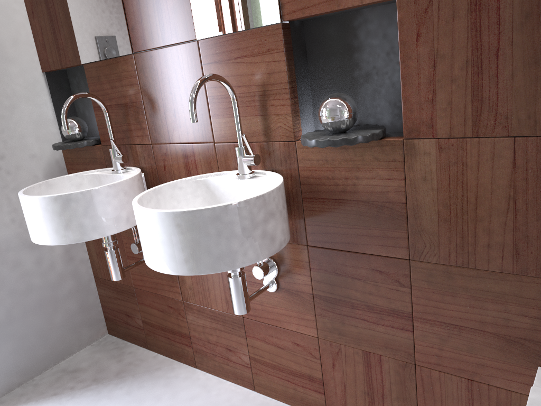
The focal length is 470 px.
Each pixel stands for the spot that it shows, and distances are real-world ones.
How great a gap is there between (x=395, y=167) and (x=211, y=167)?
0.64m

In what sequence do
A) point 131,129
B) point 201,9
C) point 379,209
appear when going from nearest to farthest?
point 379,209 → point 201,9 → point 131,129

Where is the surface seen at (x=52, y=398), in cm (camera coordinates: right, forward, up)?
(-88, 190, -79)

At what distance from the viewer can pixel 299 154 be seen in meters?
1.33

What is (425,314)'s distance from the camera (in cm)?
124

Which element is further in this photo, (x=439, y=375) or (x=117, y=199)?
(x=117, y=199)

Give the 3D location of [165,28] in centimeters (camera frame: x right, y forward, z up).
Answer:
(-33, 150, 56)

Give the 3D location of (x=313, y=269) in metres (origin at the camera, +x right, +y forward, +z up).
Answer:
(0.13, 1.43, -0.20)

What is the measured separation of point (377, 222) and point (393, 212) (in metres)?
0.06

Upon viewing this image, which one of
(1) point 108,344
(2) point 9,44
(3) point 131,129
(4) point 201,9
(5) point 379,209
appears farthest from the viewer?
(1) point 108,344

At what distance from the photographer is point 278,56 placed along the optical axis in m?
1.28

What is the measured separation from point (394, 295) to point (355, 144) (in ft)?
1.45

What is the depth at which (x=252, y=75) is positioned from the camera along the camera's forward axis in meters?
1.35

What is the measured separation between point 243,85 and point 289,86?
0.53 feet

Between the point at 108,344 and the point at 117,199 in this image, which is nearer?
the point at 117,199

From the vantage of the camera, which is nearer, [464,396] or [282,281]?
[464,396]

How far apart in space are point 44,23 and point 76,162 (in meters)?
0.57

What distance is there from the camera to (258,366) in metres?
1.72

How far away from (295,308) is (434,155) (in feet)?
2.26

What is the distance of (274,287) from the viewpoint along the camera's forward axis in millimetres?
1532

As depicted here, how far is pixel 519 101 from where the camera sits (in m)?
0.96

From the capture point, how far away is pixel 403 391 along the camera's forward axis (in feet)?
4.46

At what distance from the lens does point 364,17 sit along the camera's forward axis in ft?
4.02
